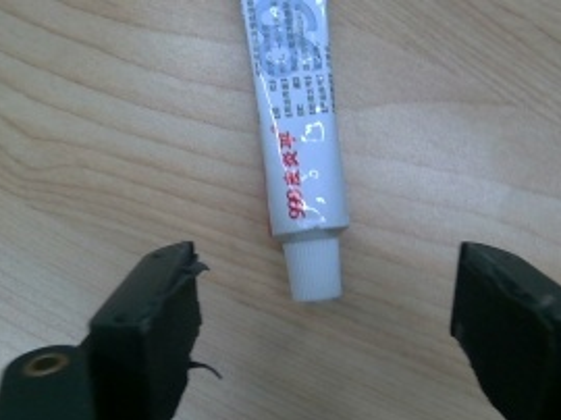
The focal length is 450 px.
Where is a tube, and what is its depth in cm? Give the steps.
Location: (298, 136)
Endpoints: (264, 152), (338, 144)
Size in pixels = √((338 − 264)² + (152 − 144)²) = 74 px
True size ≈ 1.9 cm
Distance = focal length × true size ÷ size in pixels = 450 × 1.9 ÷ 74 = 11.6 cm
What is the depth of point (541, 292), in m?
0.074
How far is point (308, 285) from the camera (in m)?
0.118
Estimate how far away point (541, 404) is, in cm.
6.8
